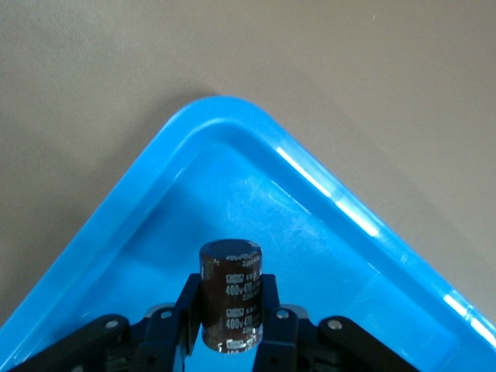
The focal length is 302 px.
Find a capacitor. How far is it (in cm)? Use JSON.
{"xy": [231, 297], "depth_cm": 12.7}
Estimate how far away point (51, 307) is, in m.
0.15
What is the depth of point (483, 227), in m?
0.24
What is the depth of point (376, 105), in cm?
20.3
